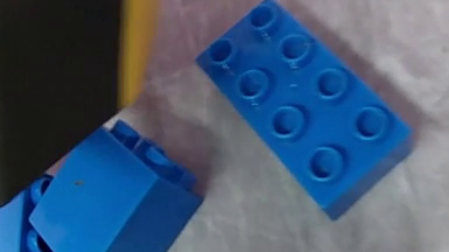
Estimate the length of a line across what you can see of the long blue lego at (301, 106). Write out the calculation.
True size ≈ 3.0 cm
Opposite edges: (264, 140), (345, 67)
Apparent size = √((345 − 264)² + (140 − 67)²) = 109 px
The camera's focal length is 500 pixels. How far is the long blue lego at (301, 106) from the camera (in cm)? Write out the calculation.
Depth = focal length × true size / apparent size = 500 × 3.0 / 109 = 13.8 cm
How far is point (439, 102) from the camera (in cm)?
14.5
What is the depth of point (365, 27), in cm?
15.8
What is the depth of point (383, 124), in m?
0.125
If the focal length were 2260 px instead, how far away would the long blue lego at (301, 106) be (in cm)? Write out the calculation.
Depth = focal length × true size / apparent size = 2260 × 3.0 / 109 = 62.2 cm
